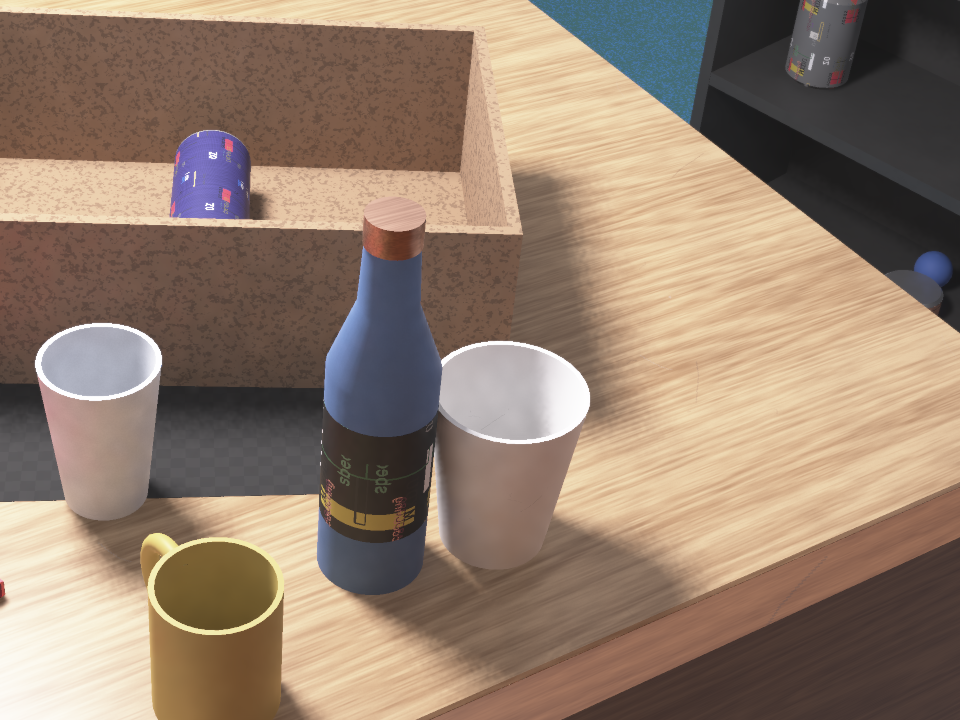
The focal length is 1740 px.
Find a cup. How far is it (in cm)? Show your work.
Position in the image: (103, 426)
Endpoints: (90, 324), (132, 512)
Apparent size = sqrt((132 - 90)^2 + (512 - 324)^2) = 193 px
Actual size ≈ 11.0 cm
Depth = focal length * actual size / apparent size = 1740 * 11.0 / 193 = 99.2 cm
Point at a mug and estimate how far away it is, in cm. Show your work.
Position in the image: (213, 601)
Endpoints: (149, 626), (282, 626)
Apparent size = 282 - 149 = 133 px
Actual size ≈ 6.3 cm
Depth = focal length * actual size / apparent size = 1740 * 6.3 / 133 = 82.4 cm
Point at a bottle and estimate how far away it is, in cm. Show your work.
Position in the image: (380, 414)
Endpoints: (324, 393), (438, 398)
Apparent size = sqrt((438 - 324)^2 + (398 - 393)^2) = 114 px
Actual size ≈ 5.8 cm
Depth = focal length * actual size / apparent size = 1740 * 5.8 / 114 = 88.5 cm
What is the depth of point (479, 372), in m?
0.973
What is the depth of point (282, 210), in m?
1.234
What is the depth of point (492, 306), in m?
1.059
